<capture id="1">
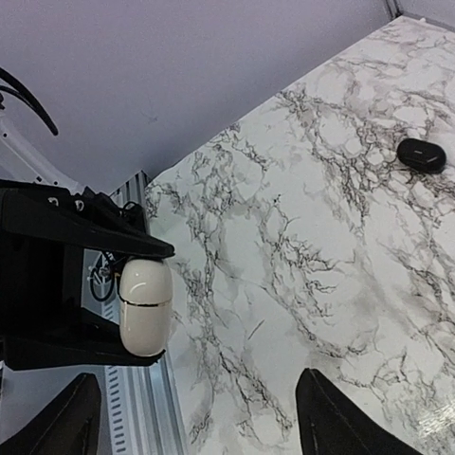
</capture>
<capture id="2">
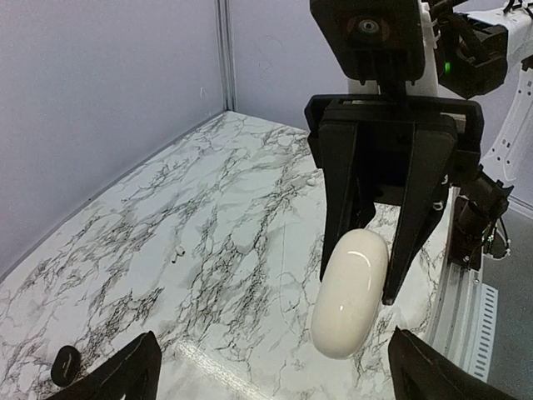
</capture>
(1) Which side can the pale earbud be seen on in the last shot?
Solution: right
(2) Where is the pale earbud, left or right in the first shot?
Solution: left
